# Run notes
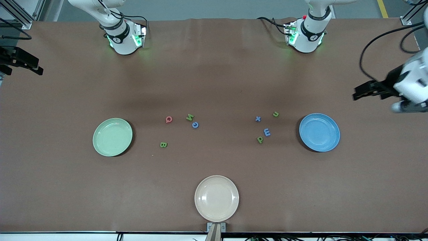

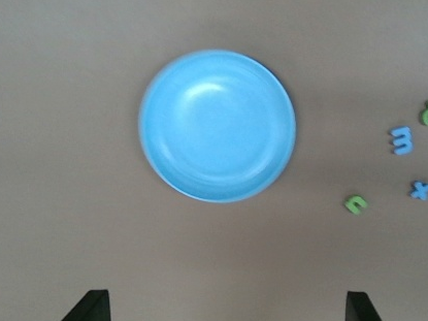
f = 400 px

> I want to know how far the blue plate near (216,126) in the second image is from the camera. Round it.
Close to 54 cm.
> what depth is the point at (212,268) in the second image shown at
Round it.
Somewhere near 60 cm.
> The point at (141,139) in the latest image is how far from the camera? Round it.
Close to 53 cm.
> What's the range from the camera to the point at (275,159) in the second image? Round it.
Roughly 54 cm.
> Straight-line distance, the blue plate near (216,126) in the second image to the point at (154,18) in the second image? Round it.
Estimated: 16 cm.
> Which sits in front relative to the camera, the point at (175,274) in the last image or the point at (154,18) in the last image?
The point at (154,18) in the last image.
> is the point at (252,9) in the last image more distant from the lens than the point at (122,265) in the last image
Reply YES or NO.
NO.
